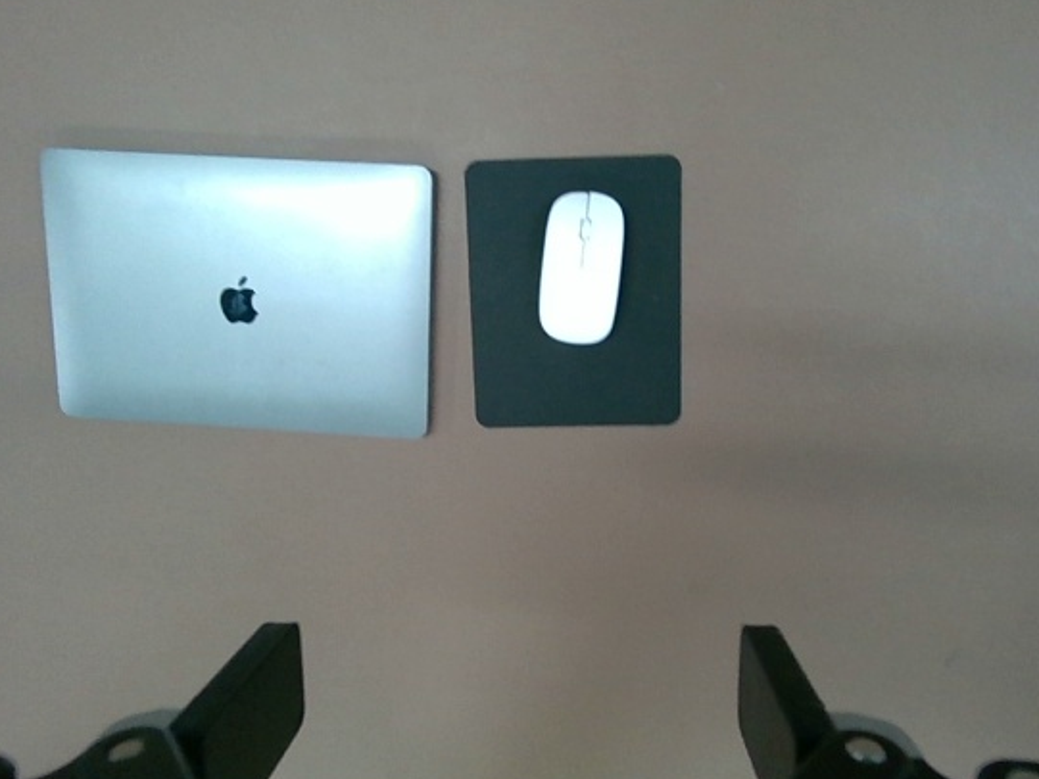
Scanning the photo from left to right, which object comes up first: the laptop or the white mouse?
Answer:
The laptop.
If a sorter got both items wrong, which would it have put in the 'small' bin: the laptop or the white mouse?
Answer:
The laptop.
To put the laptop on the opposite side of the white mouse in the camera's view, should it be moved right or left?
Answer:
Right.
Could a hand that only just wraps around the laptop manage to wrap around the white mouse?
Answer:
Yes.
